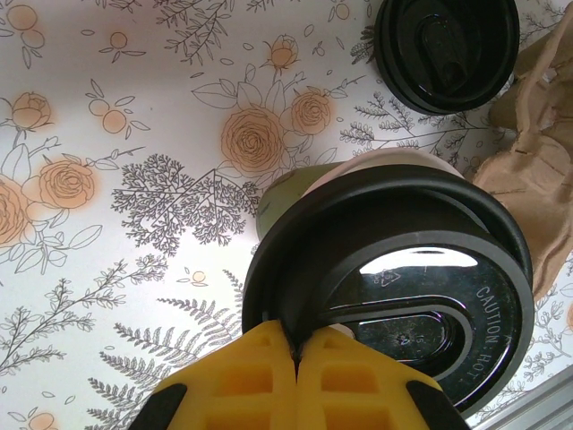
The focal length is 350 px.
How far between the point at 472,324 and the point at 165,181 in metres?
0.171

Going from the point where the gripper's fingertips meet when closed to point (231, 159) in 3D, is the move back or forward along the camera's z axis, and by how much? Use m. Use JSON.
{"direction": "forward", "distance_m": 0.119}

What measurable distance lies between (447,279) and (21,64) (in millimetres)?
215

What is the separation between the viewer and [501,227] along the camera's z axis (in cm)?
9.6

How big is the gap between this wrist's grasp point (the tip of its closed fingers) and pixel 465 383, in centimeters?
5.8

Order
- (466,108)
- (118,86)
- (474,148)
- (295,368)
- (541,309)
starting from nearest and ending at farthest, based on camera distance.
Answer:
(295,368) → (118,86) → (466,108) → (474,148) → (541,309)

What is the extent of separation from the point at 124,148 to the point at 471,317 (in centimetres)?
18.6

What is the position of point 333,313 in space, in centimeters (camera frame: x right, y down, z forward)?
(1.1, 2.4, 8.6)

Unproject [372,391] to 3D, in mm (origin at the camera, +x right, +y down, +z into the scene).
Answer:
(16, 35, 69)

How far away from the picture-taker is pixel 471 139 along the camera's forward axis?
10.34 inches

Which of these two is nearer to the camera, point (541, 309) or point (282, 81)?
point (282, 81)

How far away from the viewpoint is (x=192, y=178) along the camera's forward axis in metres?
0.208

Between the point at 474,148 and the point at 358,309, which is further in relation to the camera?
the point at 474,148

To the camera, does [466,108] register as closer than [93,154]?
No

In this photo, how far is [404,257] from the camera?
86mm

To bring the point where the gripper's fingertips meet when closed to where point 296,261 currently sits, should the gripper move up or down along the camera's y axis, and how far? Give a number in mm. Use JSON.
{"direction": "up", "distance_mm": 23}

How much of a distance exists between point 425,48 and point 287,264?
192 millimetres

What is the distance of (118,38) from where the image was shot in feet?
0.603

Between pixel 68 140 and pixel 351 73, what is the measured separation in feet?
0.563

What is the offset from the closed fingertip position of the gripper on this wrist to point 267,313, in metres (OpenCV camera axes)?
(-0.008, -0.007, 0.004)

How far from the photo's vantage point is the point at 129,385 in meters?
0.220

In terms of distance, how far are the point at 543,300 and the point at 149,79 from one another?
37.1 centimetres

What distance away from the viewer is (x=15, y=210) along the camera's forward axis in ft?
0.604

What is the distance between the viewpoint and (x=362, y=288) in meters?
0.087

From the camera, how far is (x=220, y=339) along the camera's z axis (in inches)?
9.14

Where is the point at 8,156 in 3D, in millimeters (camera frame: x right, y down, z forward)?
(-146, -31, 179)

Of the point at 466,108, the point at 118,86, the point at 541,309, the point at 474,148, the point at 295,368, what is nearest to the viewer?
the point at 295,368
